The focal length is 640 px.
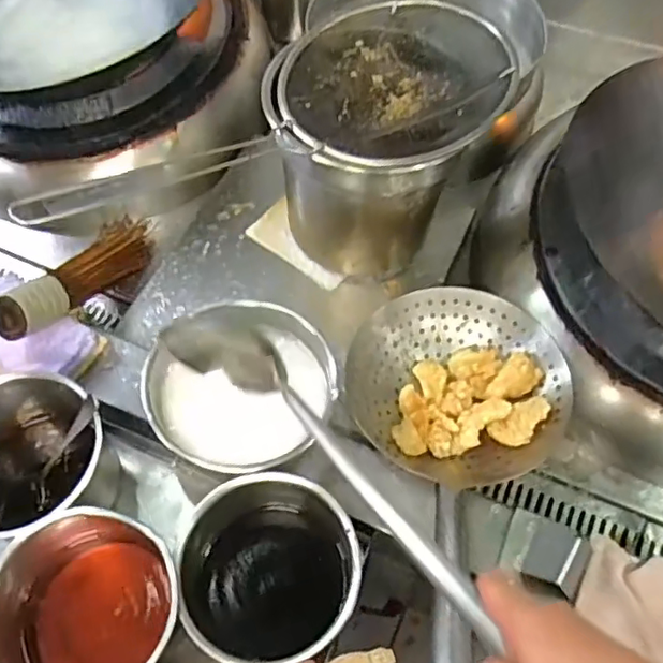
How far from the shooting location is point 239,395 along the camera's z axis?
26.00 inches

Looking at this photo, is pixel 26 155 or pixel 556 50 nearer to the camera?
pixel 26 155

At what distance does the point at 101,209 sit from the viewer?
0.88 meters

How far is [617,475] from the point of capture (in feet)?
2.32

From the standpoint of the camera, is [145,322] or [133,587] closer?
[133,587]

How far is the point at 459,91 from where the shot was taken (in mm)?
695

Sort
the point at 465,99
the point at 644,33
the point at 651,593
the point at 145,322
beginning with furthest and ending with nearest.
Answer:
the point at 644,33
the point at 145,322
the point at 465,99
the point at 651,593

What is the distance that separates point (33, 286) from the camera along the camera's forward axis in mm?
675

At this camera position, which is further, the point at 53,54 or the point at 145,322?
the point at 53,54

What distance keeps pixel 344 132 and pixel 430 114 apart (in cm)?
9.0

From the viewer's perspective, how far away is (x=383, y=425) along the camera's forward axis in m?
0.70

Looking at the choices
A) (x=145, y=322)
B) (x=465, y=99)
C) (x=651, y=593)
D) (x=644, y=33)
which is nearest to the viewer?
(x=651, y=593)

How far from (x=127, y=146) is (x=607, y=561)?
0.73 m

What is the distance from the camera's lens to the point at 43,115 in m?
0.82

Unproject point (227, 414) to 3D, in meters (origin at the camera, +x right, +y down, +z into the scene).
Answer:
(-0.107, 0.086, 0.654)

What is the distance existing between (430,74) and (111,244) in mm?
437

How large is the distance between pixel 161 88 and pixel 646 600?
0.81 metres

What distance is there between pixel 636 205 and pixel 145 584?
0.64m

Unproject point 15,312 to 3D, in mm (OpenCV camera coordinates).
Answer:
(-333, -20, 662)

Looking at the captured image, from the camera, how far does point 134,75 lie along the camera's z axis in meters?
0.84

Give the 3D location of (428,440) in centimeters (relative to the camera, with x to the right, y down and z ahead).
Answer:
(10.2, 11.4, 67.3)

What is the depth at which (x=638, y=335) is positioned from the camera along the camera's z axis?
665 millimetres

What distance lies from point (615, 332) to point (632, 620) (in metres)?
0.28
